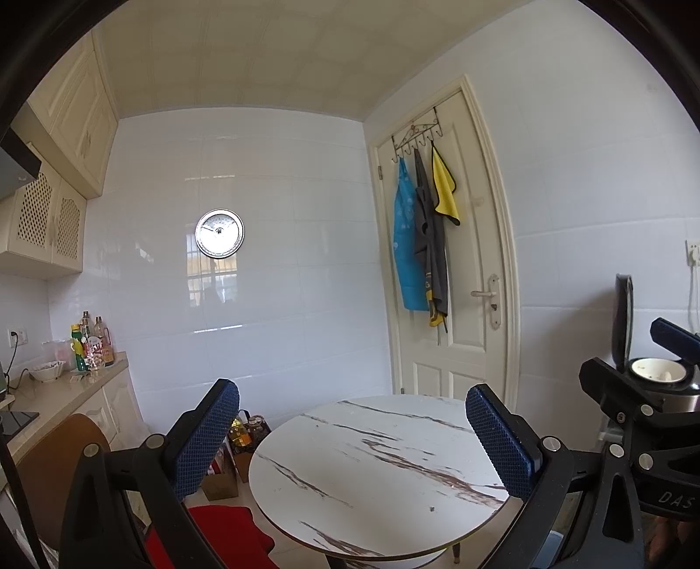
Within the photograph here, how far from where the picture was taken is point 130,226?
3.057 feet

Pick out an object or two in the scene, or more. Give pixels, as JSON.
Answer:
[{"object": "round white marble-pattern table", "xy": [371, 473]}, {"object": "red seat", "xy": [210, 534]}]

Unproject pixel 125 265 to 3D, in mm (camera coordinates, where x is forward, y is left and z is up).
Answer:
(931, 1020, 151)

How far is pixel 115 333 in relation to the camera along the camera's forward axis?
0.905 metres

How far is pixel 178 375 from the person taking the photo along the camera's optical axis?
1041mm

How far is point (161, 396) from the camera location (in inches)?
39.33

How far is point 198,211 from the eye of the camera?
108.3 cm

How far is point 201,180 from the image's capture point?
1.077 m

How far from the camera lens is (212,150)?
3.575 feet

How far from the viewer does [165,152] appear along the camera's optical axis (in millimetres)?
981
